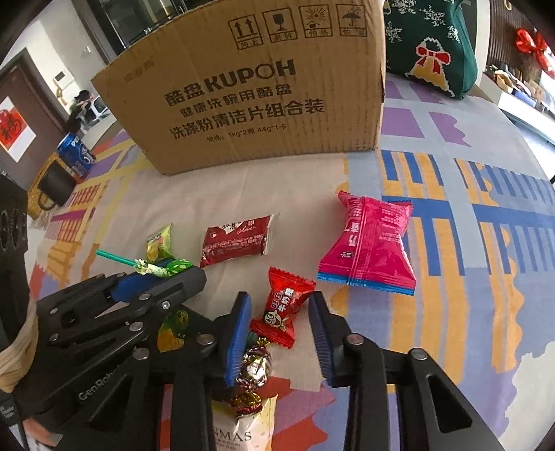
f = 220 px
Question: Measure the small red candy at (281, 310) to the point at (457, 143), straight line. A rough figure will do. Reply in plain English.
Answer: The segment joining the small red candy at (281, 310) and the point at (457, 143) has a length of 24 cm.

Question: Can you measure the foil-wrapped candy at (253, 367) to the pink-red packet at (368, 249)? A rough figure will do. Reply in plain English.
Answer: In the real scene, the foil-wrapped candy at (253, 367) and the pink-red packet at (368, 249) are separated by 9 cm, point to point.

Question: Need to know if the small red candy at (281, 310) is further from the camera than the point at (93, 231). Answer yes or no.
Answer: No

Question: In this picture, how far from the camera is the foil-wrapped candy at (253, 367)? A rough figure will do. Reply in plain English.
Answer: The scene depth at the foil-wrapped candy at (253, 367) is 10 cm.

Question: depth of the pink-red packet at (368, 249)
A rough figure will do. Reply in plain English.
Answer: The distance from the camera to the pink-red packet at (368, 249) comes out to 11 cm.

Question: Find the depth of the point at (457, 143). A rough figure will do. Reply in plain English.
Answer: Relative to the camera, the point at (457, 143) sits at a depth of 17 cm.

